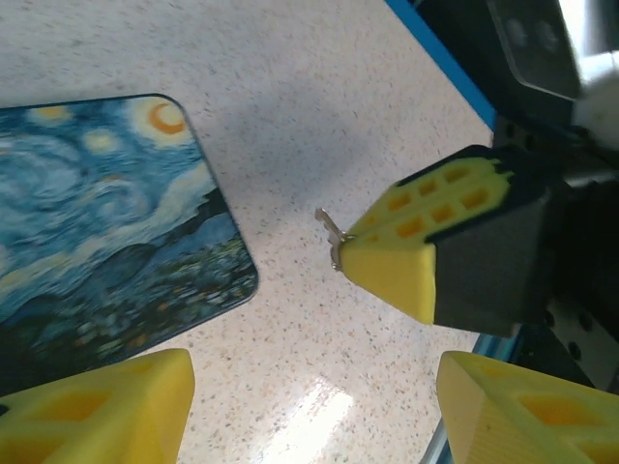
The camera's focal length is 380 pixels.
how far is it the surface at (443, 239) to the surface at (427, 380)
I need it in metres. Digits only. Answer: 0.251
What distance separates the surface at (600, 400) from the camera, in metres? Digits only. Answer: 0.066
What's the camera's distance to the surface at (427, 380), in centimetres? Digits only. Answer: 32.6
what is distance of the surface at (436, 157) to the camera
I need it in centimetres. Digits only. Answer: 44.4
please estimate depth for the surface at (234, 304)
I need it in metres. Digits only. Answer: 0.193
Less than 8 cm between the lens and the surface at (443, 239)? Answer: no
